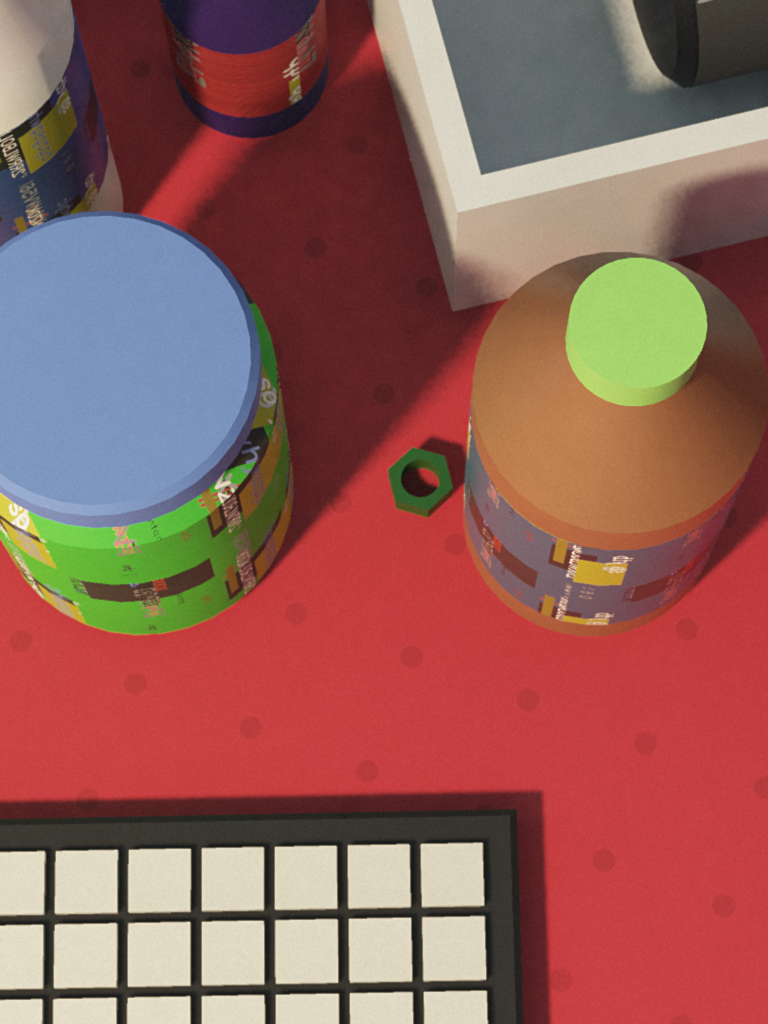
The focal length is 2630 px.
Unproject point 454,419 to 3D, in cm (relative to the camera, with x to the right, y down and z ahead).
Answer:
(2.0, -2.6, 73.2)

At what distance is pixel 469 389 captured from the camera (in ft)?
2.409

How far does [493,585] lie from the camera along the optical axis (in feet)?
2.338

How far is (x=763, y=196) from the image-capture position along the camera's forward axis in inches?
28.09

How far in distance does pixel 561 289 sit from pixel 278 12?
13.2 centimetres

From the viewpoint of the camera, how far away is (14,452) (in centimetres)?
60.6

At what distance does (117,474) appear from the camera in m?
0.604

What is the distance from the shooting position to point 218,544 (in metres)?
0.651

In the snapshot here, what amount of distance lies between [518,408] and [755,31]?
16.3 centimetres

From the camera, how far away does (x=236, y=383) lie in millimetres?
610

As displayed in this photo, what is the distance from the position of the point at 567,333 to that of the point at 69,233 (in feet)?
0.409

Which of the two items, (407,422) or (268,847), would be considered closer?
(268,847)

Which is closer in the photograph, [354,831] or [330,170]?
[354,831]

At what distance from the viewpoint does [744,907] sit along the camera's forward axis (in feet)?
2.283

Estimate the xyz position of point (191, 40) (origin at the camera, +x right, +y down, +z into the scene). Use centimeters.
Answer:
(-5.1, -12.6, 70.1)

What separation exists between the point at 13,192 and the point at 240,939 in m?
0.200

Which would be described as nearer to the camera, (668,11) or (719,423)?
(719,423)
